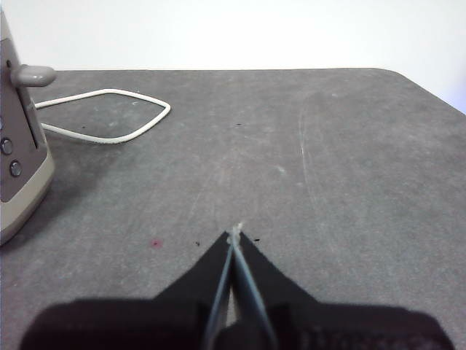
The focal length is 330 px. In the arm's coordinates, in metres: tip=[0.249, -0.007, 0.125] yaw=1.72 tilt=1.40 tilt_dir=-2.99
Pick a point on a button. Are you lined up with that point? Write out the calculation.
Button: pixel (15, 165)
Going straight down, the gripper lands: below the image
Offset right in the image ≈ -0.182 m
Offset up in the image ≈ 0.132 m
Image right, in the arm's axes = (cos(yaw), sin(yaw)) = (cos(1.72), sin(1.72)) = (-0.149, 0.989)
Image up, in the arm's axes = (-sin(yaw), cos(yaw)) = (-0.989, -0.149)
Move = offset right · image right + offset up · image up = -0.182 · (-0.149, 0.989) + 0.132 · (-0.989, -0.149) = (-0.103, -0.200) m
Target = tip + move = (0.249, -0.007) + (-0.103, -0.200) = (0.146, -0.207) m
Length of the move = √((-0.103)² + (-0.200)²) = 0.225 m
Lined up (within 0.02 m)? 0.225 ≥ 0.02, so no
